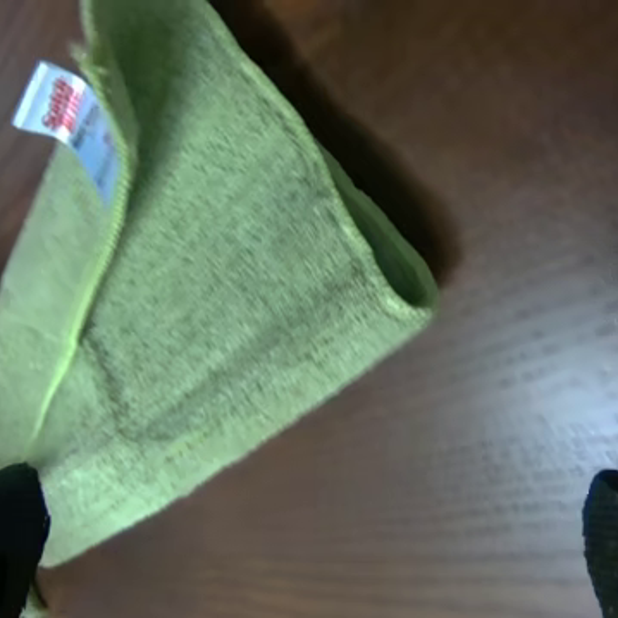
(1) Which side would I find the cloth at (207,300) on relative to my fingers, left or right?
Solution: left
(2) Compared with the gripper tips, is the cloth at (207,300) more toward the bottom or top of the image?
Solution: top
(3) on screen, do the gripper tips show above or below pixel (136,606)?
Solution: above
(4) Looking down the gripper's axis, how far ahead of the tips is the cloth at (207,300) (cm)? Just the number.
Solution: 9.6
